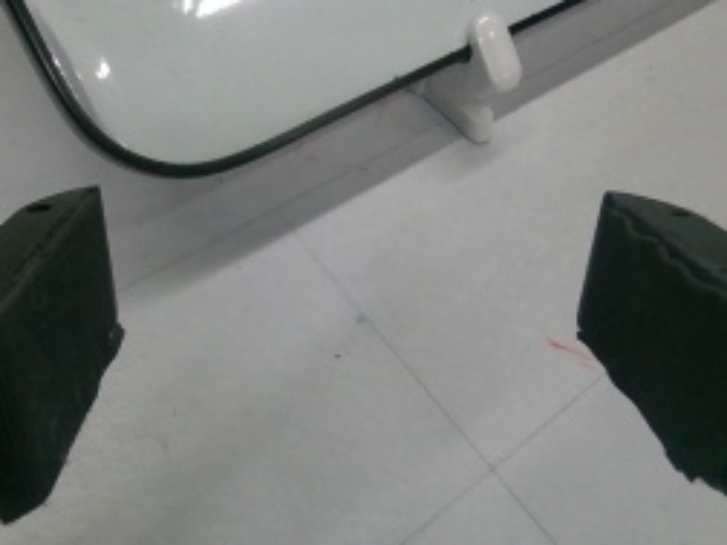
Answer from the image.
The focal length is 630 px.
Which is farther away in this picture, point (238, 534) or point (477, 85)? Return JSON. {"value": "point (477, 85)"}
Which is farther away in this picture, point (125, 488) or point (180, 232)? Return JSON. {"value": "point (180, 232)"}
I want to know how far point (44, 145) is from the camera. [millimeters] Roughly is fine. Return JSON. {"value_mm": 182}
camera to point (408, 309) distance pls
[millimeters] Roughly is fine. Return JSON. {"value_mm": 172}
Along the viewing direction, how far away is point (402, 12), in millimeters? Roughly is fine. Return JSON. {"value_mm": 174}
